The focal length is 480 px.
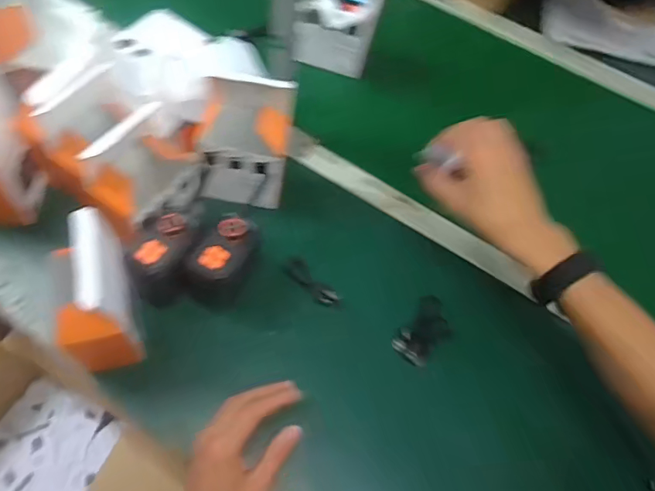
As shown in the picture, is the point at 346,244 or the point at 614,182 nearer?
the point at 346,244

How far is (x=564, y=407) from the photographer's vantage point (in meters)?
0.54

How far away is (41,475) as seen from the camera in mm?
973

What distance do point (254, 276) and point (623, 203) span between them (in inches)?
26.97

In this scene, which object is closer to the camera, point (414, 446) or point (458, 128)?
point (458, 128)

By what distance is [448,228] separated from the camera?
2.066 feet

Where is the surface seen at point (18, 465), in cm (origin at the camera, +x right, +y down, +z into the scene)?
(-67.2, 47.8, 97.6)

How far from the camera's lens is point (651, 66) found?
84.5 cm

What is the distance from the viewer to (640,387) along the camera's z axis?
0.44m

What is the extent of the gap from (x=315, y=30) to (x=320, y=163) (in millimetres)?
210

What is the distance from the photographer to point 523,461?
541 millimetres

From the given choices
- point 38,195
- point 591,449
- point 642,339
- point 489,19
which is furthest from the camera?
point 489,19

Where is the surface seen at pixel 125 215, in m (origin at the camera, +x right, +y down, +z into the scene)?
(-0.216, -0.032, 0.493)

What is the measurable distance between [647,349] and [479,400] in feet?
0.59

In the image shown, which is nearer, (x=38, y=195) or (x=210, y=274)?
(x=210, y=274)

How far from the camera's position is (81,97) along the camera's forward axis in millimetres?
523

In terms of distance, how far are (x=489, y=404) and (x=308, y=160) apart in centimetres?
37.2

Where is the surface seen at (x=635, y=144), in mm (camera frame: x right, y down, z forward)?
(488, -164, 852)

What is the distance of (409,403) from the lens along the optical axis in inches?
23.29

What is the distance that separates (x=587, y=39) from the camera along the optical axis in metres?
0.87

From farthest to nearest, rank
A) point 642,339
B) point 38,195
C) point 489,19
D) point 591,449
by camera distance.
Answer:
point 489,19 > point 38,195 > point 591,449 > point 642,339

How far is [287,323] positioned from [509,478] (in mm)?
288

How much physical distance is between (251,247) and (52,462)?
84.7 cm
